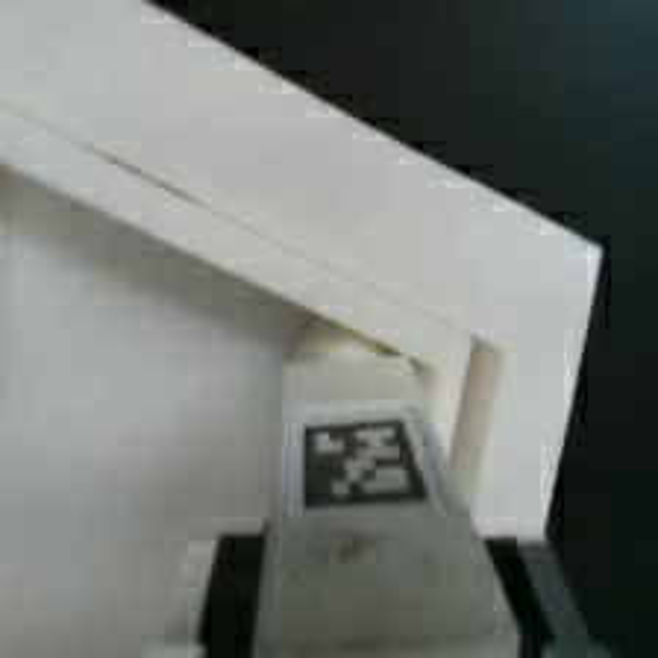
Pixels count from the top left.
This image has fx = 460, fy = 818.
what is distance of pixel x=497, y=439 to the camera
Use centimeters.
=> 12.0
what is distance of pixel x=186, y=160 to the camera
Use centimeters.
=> 10.6
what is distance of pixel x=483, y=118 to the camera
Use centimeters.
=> 13.9
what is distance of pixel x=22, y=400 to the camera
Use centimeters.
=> 14.0
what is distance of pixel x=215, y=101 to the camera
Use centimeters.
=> 10.5
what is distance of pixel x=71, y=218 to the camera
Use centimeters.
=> 13.4
